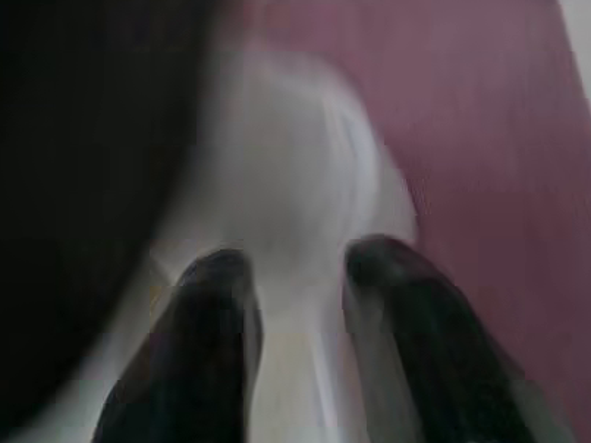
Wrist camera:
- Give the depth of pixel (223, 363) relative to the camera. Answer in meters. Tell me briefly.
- From the viewpoint of this photo, pixel (223, 363) is 0.068 m away.
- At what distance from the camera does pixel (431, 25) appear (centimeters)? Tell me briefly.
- Relative to the camera, pixel (431, 25) sits at a depth of 20.4 cm.
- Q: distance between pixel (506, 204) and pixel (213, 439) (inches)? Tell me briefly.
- In the real scene, pixel (506, 204) and pixel (213, 439) are separated by 5.5 in, point to point.
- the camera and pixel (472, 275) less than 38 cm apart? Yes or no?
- yes
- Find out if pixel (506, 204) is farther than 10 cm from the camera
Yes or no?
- yes
